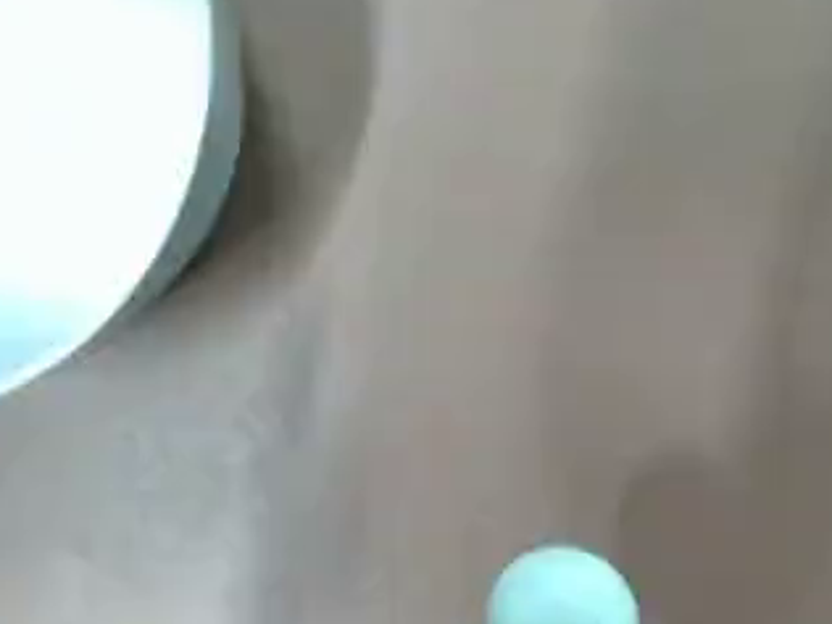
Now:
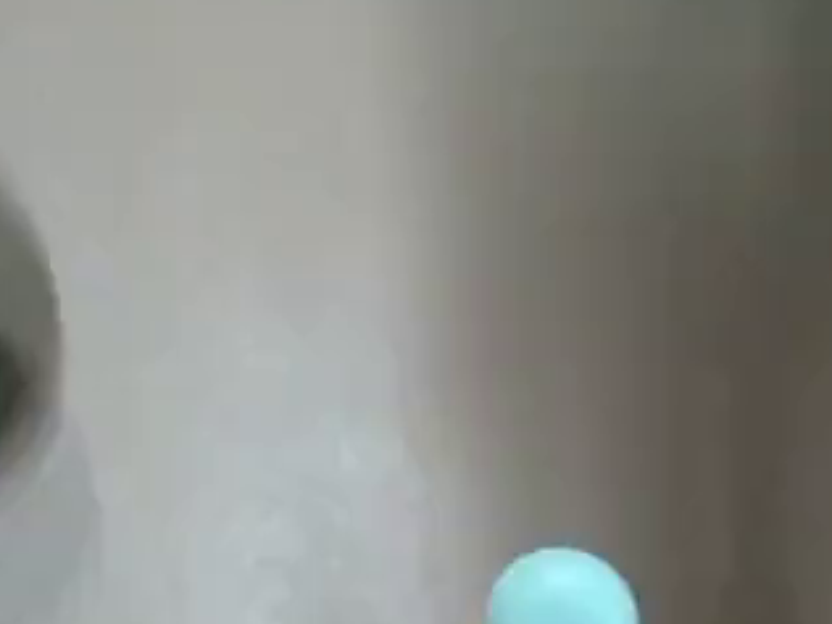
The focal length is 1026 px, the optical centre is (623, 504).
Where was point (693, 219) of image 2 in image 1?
out of view
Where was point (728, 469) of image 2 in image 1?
out of view
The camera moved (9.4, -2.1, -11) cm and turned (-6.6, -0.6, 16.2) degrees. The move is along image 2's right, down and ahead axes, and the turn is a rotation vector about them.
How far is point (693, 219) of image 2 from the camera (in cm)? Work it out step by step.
Match in image 1: out of view, so can't triangulate
Estimated depth ~ 30.6 cm
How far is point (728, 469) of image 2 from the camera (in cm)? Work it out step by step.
Match in image 1: out of view, so can't triangulate
Estimated depth ~ 32.8 cm
